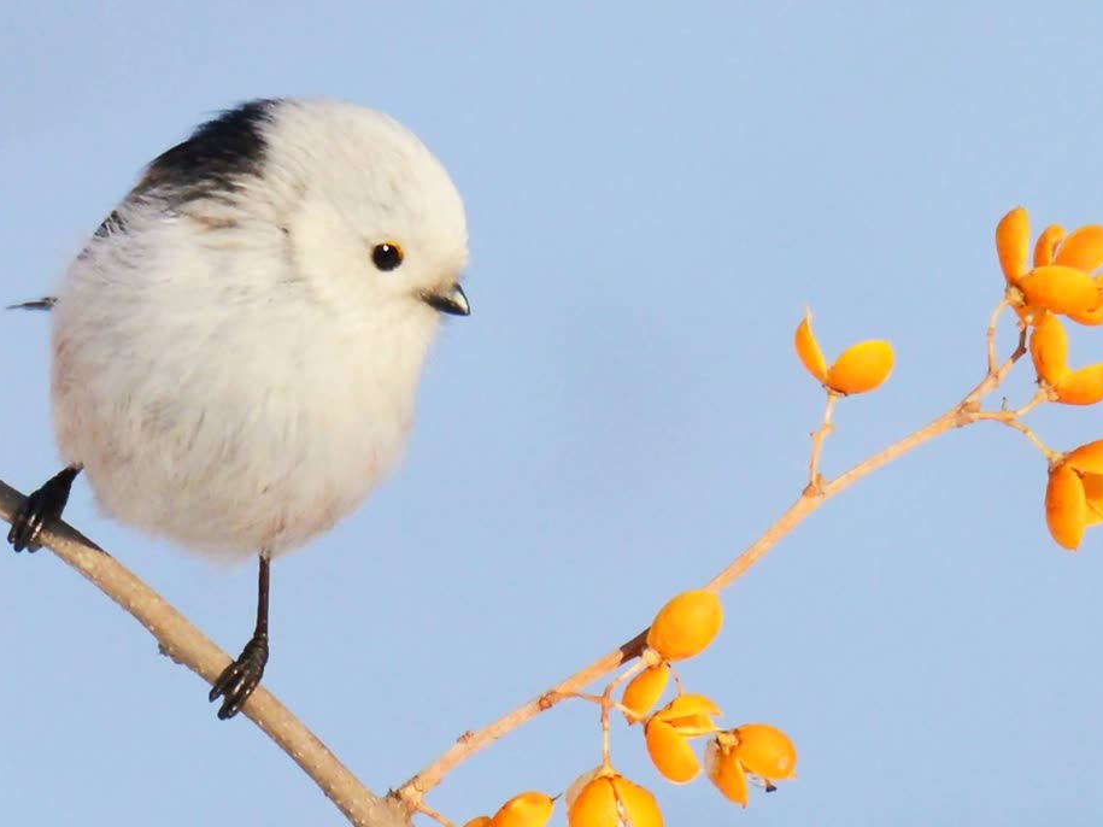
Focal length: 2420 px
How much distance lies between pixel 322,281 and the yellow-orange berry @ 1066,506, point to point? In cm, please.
12 centimetres
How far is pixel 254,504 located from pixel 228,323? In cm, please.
4 centimetres
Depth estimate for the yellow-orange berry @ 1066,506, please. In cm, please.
32 centimetres
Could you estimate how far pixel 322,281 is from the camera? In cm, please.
37 centimetres
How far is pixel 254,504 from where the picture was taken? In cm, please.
39 centimetres
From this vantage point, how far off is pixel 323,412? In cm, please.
37 centimetres
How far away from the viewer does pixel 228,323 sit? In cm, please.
37 centimetres
